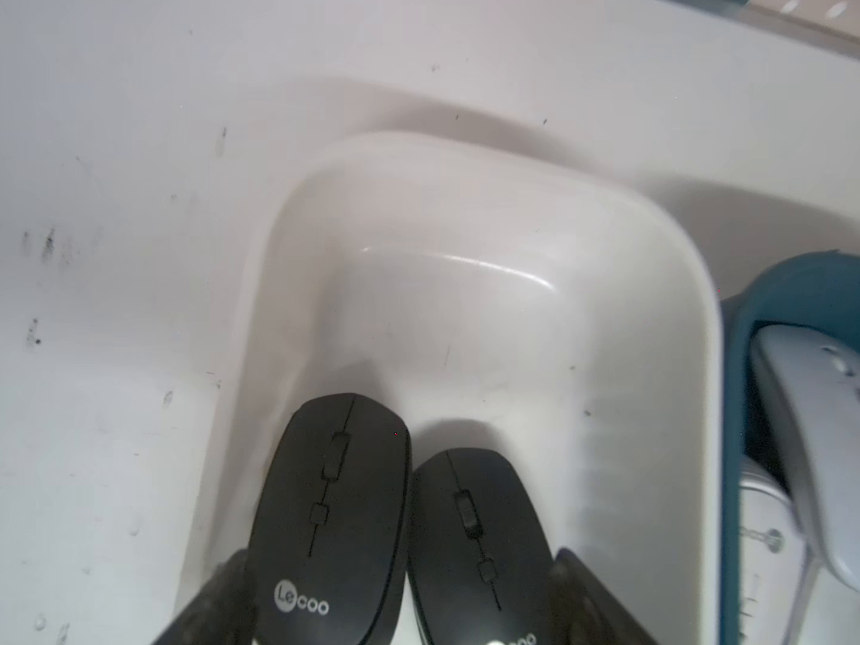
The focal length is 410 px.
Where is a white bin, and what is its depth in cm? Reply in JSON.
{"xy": [472, 285], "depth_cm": 20.0}
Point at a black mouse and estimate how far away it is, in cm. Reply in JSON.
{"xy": [480, 553], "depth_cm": 15.8}
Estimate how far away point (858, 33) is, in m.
0.283
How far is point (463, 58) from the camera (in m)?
0.225
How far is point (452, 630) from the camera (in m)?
0.152
